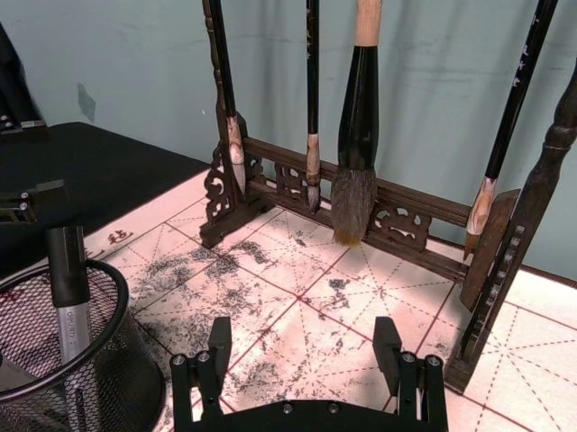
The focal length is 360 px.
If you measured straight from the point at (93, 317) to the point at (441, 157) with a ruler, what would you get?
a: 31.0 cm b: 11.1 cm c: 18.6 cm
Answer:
a
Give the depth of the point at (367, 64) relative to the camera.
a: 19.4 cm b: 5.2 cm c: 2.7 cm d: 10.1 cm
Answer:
a
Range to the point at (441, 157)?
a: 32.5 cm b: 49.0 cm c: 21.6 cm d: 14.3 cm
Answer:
a
